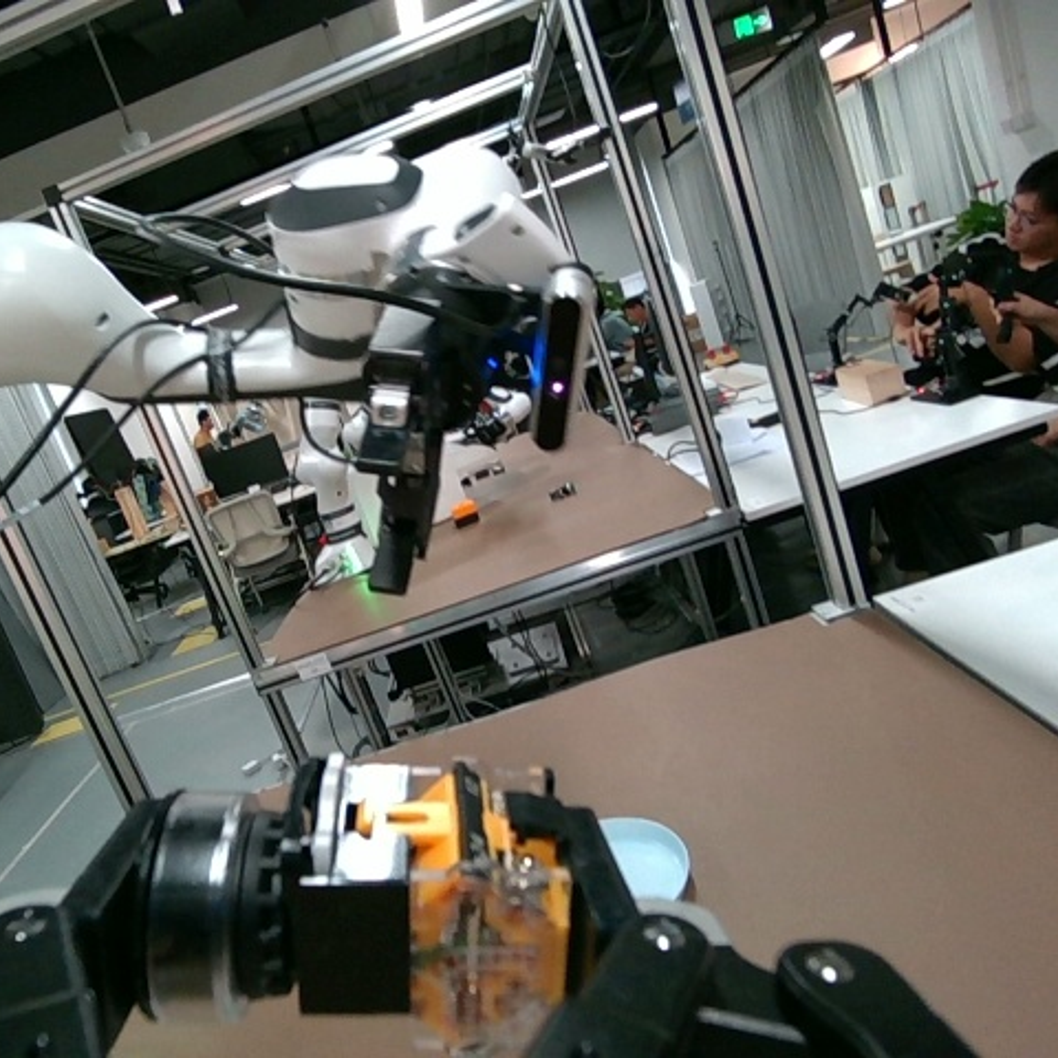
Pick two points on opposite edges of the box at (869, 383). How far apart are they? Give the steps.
Real size ≈ 19.1 cm
Edge pixels: (838, 383), (904, 383)
Size in pixels = 904 - 838 = 66 px
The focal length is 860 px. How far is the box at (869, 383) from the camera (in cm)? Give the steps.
Depth = focal length * real size / size in pixels = 860 * 19.1 / 66 = 248.9 cm
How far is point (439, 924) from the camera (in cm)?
12.3
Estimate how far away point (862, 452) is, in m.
2.084
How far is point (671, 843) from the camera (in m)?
0.868
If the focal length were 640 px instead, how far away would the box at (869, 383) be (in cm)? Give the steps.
Depth = focal length * real size / size in pixels = 640 * 19.1 / 66 = 185.2 cm
